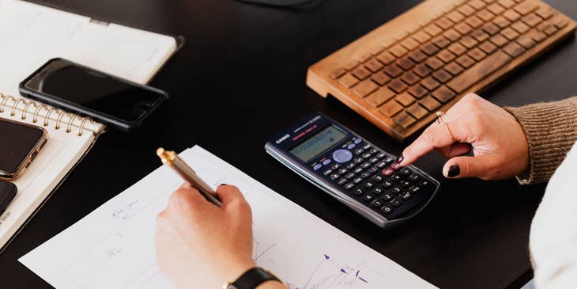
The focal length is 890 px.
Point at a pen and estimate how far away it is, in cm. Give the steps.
Location: (188, 174)
Edge pixels: (158, 148), (221, 205)
Size in the image = √((221 - 158)² + (205 - 148)²) = 85 px
Real size ≈ 6.7 cm
Depth = focal length × real size / size in the image = 890 × 6.7 / 85 = 70.2 cm
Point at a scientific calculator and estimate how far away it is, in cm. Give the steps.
Location: (353, 169)
Edge pixels: (280, 133), (424, 206)
Size in the image = √((424 - 280)² + (206 - 133)²) = 161 px
Real size ≈ 14.4 cm
Depth = focal length × real size / size in the image = 890 × 14.4 / 161 = 79.6 cm
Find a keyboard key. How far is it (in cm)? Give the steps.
Location: (478, 71)
Edge pixels: (450, 88), (507, 55)
Size in the image = √((507 - 450)² + (88 - 55)²) = 66 px
Real size ≈ 6.6 cm
Depth = focal length × real size / size in the image = 890 × 6.6 / 66 = 89.0 cm
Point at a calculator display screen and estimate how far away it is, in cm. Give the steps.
Location: (318, 143)
Edge pixels: (295, 155), (341, 131)
Size in the image = √((341 - 295)² + (155 - 131)²) = 52 px
Real size ≈ 4.8 cm
Depth = focal length × real size / size in the image = 890 × 4.8 / 52 = 82.2 cm
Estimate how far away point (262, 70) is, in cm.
92.4
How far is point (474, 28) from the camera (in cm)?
94.4
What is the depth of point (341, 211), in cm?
77.9
